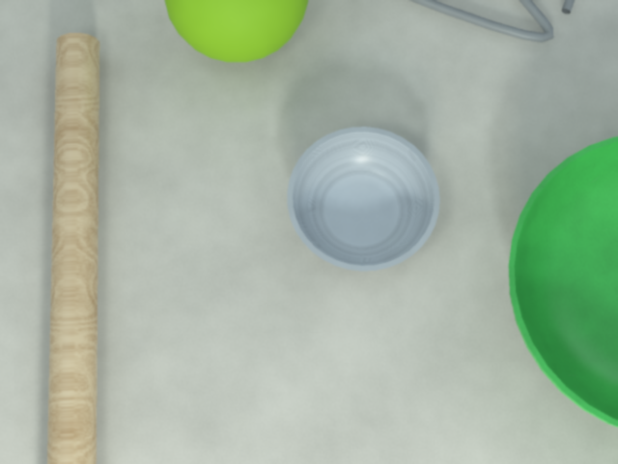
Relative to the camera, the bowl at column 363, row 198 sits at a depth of 59.7 centimetres.
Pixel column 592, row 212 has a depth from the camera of 58.9 centimetres.
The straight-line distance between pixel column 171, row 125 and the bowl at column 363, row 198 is 11.9 centimetres.
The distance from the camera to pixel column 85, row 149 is 58.4 centimetres.
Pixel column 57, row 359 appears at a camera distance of 54.9 centimetres.
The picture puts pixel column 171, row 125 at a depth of 61.4 centimetres.
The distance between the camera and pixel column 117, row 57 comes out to 62.7 centimetres.
